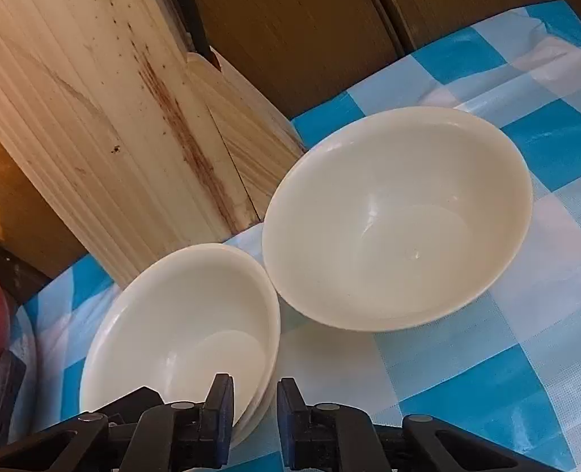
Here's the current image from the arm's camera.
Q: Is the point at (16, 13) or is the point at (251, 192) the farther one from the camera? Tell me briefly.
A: It would be the point at (251, 192).
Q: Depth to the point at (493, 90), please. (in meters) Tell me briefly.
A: Maybe 0.238 m.
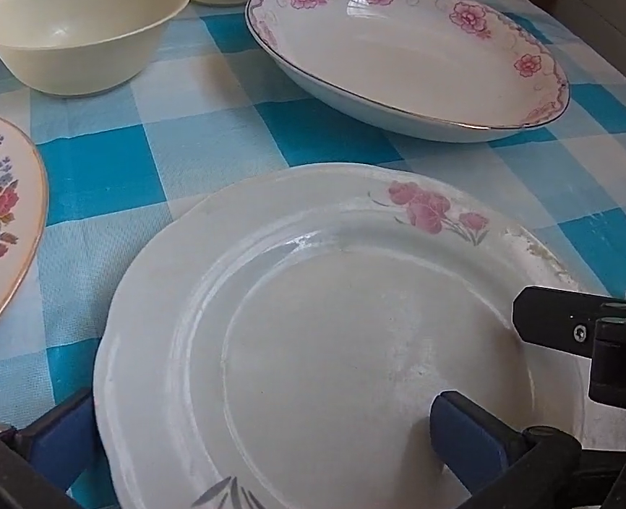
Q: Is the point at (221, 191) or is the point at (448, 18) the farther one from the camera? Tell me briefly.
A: It would be the point at (448, 18).
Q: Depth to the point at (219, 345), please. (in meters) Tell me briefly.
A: Maybe 0.164 m.
